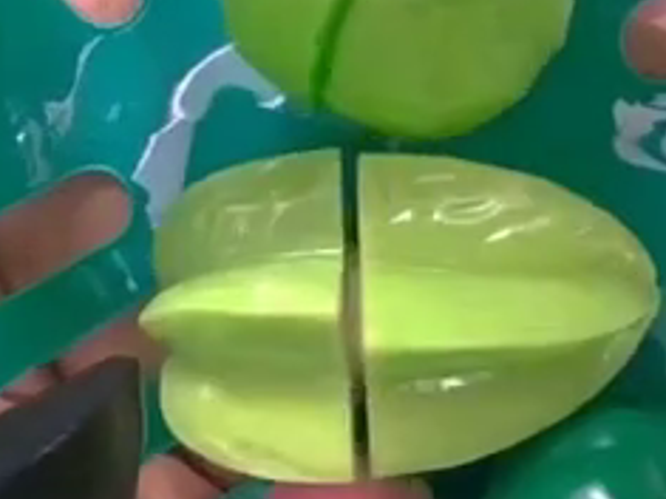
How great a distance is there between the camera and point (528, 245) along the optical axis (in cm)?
12.1

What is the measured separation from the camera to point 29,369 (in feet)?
0.579

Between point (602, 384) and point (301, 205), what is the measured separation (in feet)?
0.158

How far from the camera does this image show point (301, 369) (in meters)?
0.121

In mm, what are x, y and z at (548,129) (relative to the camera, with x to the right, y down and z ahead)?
(36, -20, 153)

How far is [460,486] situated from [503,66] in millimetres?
74

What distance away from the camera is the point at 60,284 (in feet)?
0.573

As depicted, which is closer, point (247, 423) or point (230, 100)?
point (247, 423)

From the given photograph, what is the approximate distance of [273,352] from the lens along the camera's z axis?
4.73 inches

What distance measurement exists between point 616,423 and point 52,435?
0.089 m

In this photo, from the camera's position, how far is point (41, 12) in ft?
0.545

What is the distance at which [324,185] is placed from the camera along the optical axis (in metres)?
0.126

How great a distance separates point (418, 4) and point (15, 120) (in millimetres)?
86

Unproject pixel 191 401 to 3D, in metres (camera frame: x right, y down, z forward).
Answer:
(-0.019, 0.021, 0.127)

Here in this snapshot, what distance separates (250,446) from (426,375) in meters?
0.027

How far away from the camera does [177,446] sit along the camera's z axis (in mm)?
171

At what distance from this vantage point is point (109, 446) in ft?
0.308

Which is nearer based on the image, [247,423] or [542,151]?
[247,423]

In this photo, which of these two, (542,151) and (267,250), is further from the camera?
(542,151)

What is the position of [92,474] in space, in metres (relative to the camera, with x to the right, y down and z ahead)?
(-0.023, 0.022, 0.090)
